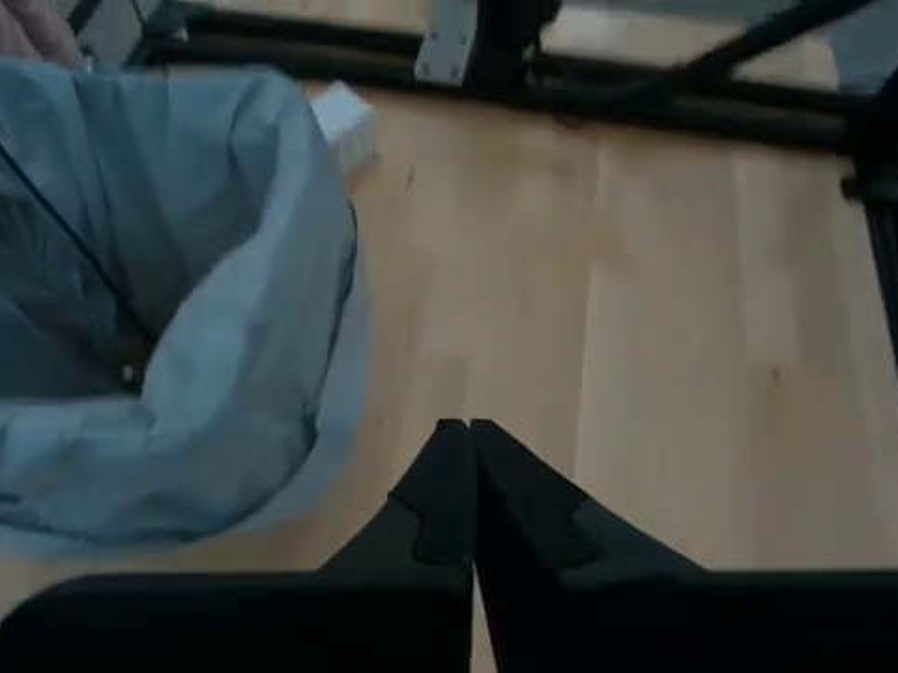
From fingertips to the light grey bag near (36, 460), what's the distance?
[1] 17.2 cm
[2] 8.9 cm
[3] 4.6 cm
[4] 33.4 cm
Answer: [1]
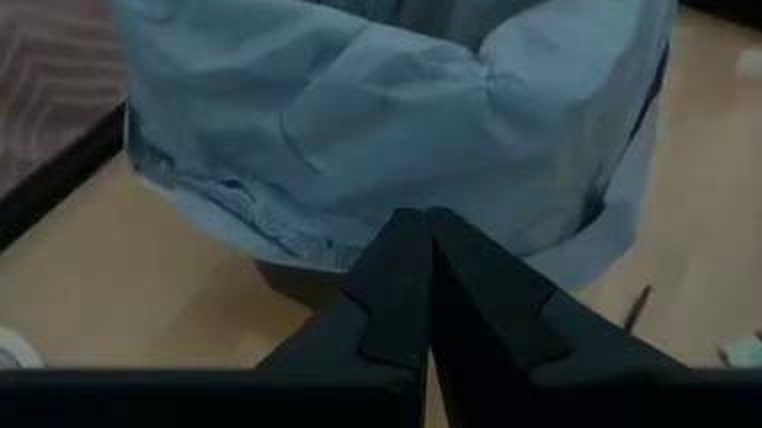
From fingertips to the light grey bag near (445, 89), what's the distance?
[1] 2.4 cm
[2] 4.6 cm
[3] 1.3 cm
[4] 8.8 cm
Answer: [4]
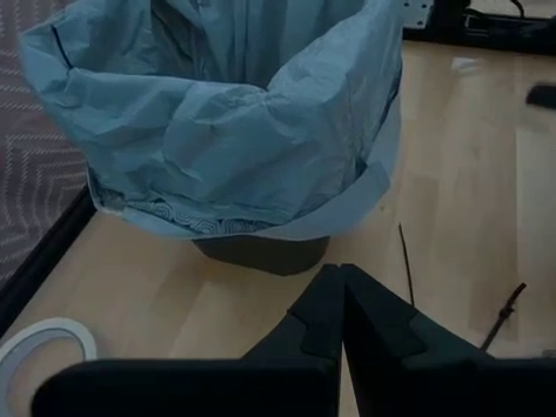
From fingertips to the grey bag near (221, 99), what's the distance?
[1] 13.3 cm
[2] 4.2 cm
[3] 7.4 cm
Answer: [1]
